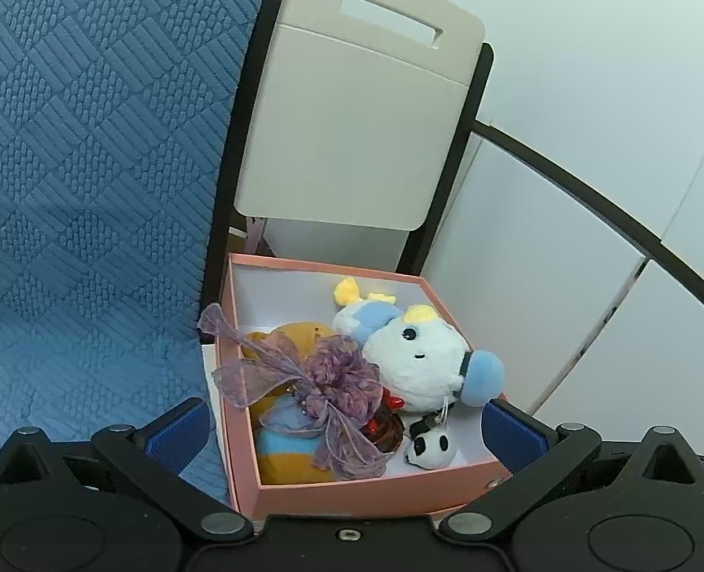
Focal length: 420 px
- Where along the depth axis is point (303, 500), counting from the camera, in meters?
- 0.323 meters
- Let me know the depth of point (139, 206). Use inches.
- 18.2 inches
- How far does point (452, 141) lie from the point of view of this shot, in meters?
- 0.603 meters
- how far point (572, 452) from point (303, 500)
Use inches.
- 11.7 inches
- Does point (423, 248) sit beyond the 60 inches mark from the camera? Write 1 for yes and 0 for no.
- 0
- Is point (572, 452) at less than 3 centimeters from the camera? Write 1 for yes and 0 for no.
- 0
